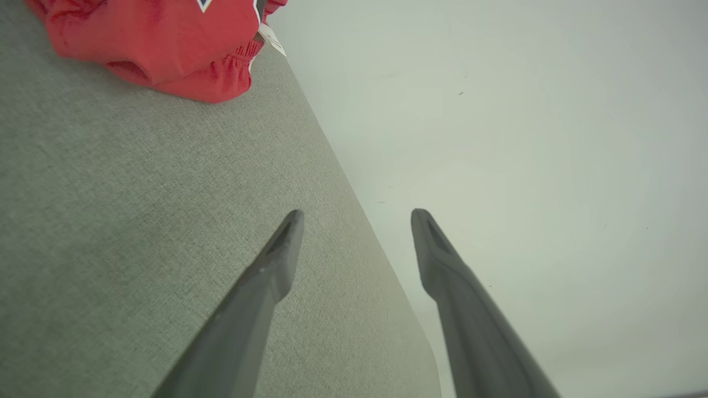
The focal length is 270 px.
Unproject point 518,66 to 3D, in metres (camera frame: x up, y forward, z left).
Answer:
(0.283, 0.508, -0.323)

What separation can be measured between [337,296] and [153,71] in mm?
255

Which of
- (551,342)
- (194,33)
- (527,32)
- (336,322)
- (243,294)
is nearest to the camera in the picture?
(243,294)

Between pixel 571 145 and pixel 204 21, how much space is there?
27.85 inches

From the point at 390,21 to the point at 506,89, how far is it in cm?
26.7

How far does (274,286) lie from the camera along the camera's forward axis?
8.2 centimetres

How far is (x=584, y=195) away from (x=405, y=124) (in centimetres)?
47.6

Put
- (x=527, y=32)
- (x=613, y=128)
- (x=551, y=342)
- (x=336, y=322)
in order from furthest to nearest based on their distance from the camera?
(x=551, y=342)
(x=613, y=128)
(x=527, y=32)
(x=336, y=322)

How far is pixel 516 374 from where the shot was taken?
52mm

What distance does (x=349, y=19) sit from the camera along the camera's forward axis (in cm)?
48.5

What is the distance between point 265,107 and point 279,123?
0.025 meters

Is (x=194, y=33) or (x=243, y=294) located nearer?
(x=243, y=294)

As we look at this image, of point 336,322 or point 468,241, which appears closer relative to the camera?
point 336,322

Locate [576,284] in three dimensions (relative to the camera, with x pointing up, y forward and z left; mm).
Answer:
(-220, 767, -660)

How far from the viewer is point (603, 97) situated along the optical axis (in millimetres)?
516

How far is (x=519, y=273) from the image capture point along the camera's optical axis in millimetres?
761

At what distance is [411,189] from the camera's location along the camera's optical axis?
0.650m

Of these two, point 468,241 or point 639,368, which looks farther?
point 639,368

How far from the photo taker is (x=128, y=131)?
5.62 inches

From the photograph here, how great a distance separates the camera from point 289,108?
346 mm

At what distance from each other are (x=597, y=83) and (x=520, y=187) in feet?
0.818

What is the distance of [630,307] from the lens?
0.787 m

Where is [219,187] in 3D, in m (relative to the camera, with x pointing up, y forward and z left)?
(0.017, 0.191, 0.097)
